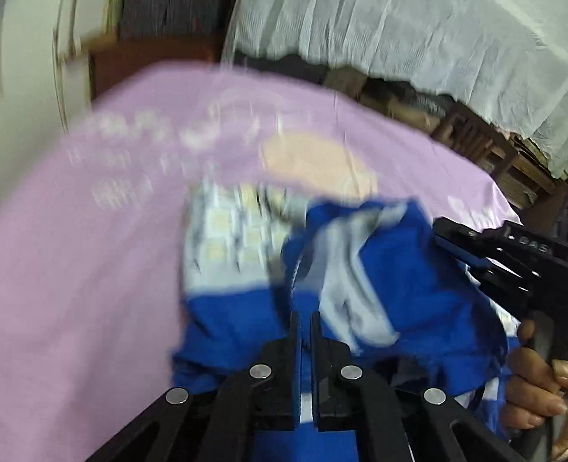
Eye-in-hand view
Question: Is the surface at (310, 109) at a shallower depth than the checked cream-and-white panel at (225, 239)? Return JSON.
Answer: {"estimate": false}

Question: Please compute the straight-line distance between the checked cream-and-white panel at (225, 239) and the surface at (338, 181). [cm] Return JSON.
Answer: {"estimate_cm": 17.5}

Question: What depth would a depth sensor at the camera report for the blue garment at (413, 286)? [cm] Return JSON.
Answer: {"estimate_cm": 17.5}

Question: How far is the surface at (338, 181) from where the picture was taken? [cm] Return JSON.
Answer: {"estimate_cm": 31.7}

